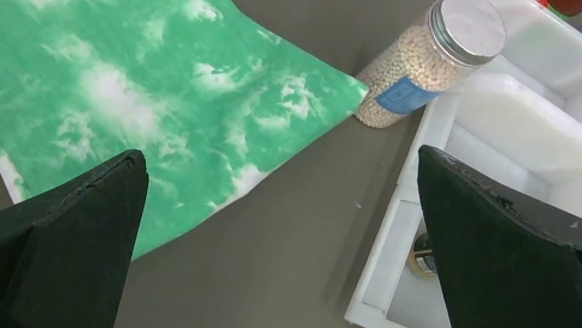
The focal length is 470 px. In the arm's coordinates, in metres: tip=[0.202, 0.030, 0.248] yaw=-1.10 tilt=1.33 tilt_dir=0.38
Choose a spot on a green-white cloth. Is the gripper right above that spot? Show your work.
Green-white cloth: at (86, 37)
Where the gripper would land: (177, 250)
Gap right in the image ≈ -0.088 m
Gap up in the image ≈ 0.149 m
Image right, in the arm's axes = (cos(yaw), sin(yaw)) = (cos(-1.10), sin(-1.10)) = (0.454, -0.891)
Image up, in the arm's axes = (-sin(yaw), cos(yaw)) = (0.891, 0.454)
Move = gap right · image right + gap up · image up = -0.088 · (0.454, -0.891) + 0.149 · (0.891, 0.454) = (0.093, 0.146) m
Goal = tip + move = (0.202, 0.030) + (0.093, 0.146) = (0.295, 0.176) m
Distance to move = √(0.093² + 0.146²) = 0.173 m
Lined up (within 0.02 m)? 0.173 ≥ 0.02, so no
